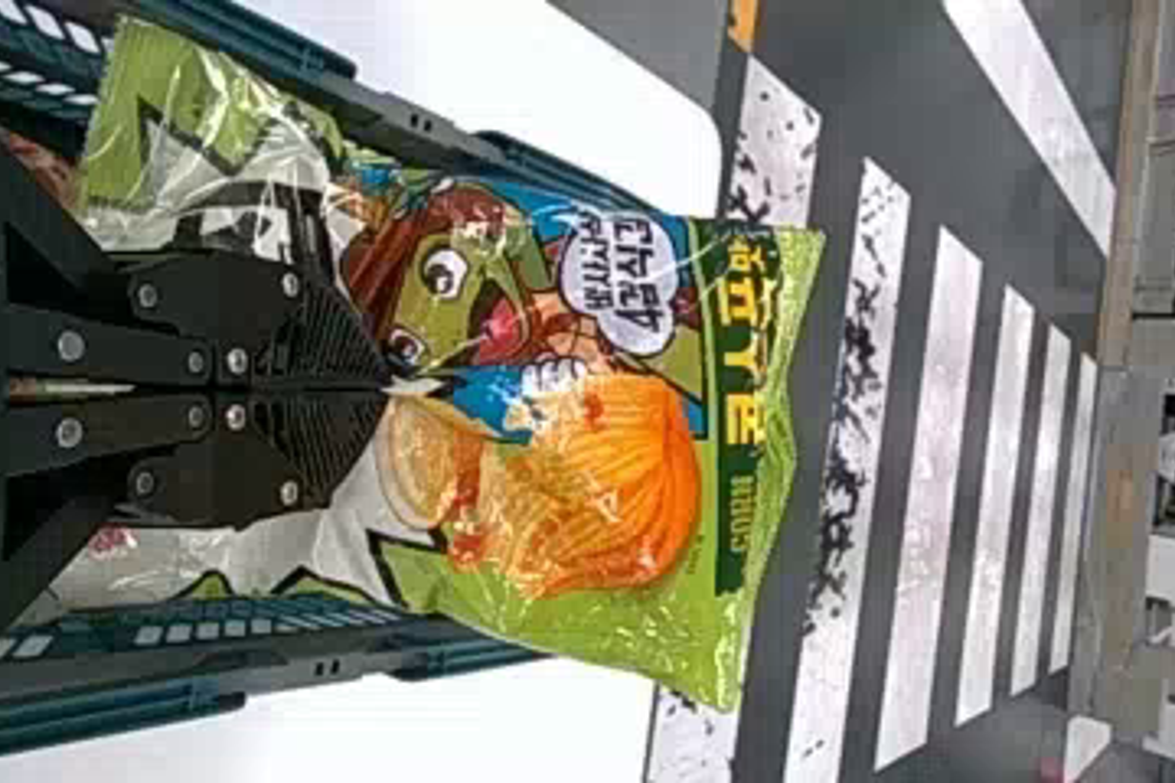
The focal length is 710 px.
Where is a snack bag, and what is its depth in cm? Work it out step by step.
Pixel: (556, 510)
Opposite edges: (369, 599), (471, 177)
Span in pixels = sqrt((471 - 369)^2 + (599 - 177)^2) = 434 px
True span: about 15.3 cm
Distance from the camera = focal length * true span / span in pixels = 710 * 15.3 / 434 = 25.0 cm
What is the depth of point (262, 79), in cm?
25.1
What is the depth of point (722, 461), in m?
0.24
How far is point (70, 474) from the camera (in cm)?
14.5
